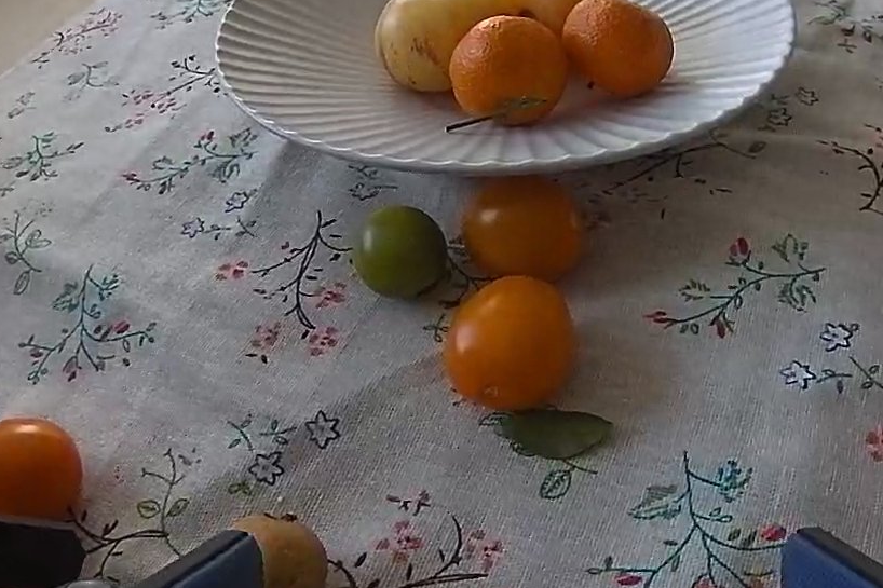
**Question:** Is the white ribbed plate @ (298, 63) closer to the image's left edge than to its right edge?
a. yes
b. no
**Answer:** a

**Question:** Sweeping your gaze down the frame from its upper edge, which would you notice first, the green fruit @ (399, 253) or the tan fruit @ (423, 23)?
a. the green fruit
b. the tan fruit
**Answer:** b

